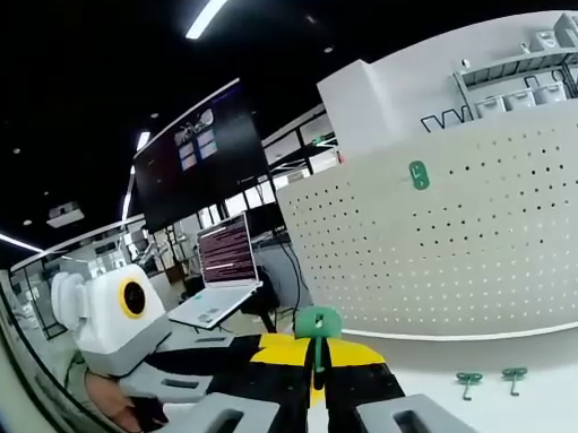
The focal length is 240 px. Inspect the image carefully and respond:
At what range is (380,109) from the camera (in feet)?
7.894

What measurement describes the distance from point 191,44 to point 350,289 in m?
2.475

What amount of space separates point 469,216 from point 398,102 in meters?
2.734

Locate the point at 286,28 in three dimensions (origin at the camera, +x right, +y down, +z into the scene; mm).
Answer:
(-81, -1924, 1900)

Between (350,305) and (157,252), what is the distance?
4.573 metres

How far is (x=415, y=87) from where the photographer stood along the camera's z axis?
2.203m

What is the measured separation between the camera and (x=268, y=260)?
2780 millimetres

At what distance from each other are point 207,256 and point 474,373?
3.099ft

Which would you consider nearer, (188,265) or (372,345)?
(372,345)

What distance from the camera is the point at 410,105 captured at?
2325mm

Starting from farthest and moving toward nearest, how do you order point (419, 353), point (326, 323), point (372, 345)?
point (372, 345), point (419, 353), point (326, 323)

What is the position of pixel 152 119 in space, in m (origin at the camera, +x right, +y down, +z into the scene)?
(-1.747, -1.227, 2.488)

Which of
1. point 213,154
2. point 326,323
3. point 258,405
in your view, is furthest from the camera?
point 213,154

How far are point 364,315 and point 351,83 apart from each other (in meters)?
2.867

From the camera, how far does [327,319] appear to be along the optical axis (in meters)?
0.120

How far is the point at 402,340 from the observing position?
1.311 ft

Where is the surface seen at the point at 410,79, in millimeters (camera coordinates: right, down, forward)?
(1366, -1639, 2217)

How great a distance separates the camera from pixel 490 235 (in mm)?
258

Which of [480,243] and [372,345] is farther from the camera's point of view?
[372,345]

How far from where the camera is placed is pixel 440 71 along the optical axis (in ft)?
6.325

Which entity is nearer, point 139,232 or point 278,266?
point 278,266

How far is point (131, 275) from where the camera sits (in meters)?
0.136

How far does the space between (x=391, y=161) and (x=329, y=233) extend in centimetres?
19.3
